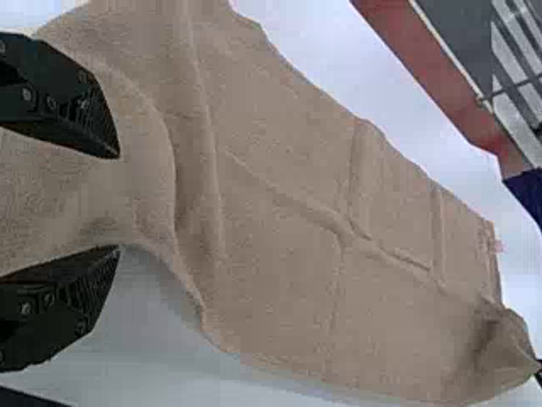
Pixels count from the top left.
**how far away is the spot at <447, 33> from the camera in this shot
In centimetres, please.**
Looks like 326.1cm.

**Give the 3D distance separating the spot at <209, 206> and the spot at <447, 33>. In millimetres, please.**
About 3669mm.

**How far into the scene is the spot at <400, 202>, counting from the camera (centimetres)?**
52.2cm, roughly.

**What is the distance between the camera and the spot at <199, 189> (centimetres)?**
Looks like 30.3cm.

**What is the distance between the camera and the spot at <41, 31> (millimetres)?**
253mm, roughly.

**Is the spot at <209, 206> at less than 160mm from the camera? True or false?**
False.

